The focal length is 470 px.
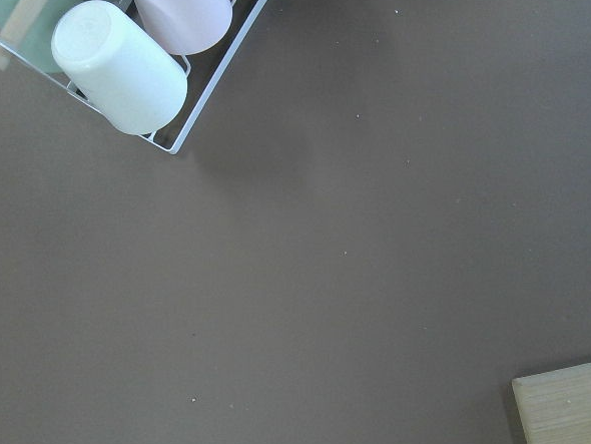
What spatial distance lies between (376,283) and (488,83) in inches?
8.55

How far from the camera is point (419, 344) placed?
429 mm

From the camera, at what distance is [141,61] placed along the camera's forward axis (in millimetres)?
324

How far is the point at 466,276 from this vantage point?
430 millimetres

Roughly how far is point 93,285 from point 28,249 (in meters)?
0.082

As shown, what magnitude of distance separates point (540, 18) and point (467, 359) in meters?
0.327

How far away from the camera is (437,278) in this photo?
43.3 cm

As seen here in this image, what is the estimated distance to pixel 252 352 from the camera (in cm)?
44.6

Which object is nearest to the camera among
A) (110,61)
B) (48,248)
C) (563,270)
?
(110,61)

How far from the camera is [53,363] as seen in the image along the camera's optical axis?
1.535ft

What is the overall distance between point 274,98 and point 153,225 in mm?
176

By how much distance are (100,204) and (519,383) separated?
1.418ft

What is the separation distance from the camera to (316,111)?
1.514 ft

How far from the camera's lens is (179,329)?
45.6 cm

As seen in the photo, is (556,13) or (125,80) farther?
(556,13)

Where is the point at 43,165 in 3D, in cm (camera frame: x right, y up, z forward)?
(-26.4, 5.9, 49.0)

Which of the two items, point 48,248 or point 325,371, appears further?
point 48,248

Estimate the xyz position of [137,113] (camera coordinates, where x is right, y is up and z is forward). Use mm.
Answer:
(-118, 81, 351)

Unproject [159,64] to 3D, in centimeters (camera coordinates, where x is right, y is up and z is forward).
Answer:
(-9.9, 11.4, 34.1)

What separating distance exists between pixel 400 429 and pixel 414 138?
271 millimetres

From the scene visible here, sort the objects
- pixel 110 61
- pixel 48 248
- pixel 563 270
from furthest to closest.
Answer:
pixel 48 248 → pixel 563 270 → pixel 110 61

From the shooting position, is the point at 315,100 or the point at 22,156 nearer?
the point at 315,100

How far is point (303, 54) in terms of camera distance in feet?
1.535
